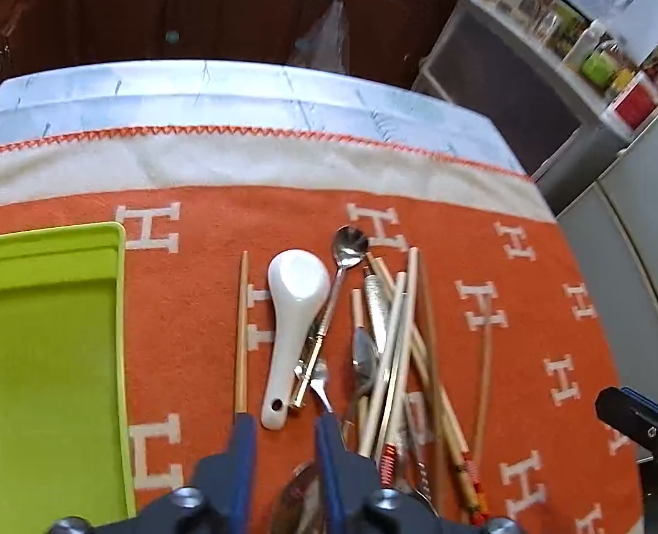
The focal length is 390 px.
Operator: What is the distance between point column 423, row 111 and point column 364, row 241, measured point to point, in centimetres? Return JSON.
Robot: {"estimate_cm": 28.6}
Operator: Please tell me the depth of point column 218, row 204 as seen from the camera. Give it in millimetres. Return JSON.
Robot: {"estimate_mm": 270}
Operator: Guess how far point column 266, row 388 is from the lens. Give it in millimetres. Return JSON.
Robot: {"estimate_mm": 209}
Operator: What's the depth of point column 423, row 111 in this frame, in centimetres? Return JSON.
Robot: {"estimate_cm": 47.2}
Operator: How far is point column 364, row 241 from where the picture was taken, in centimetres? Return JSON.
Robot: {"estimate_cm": 28.4}
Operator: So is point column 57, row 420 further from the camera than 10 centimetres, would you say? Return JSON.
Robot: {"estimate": true}
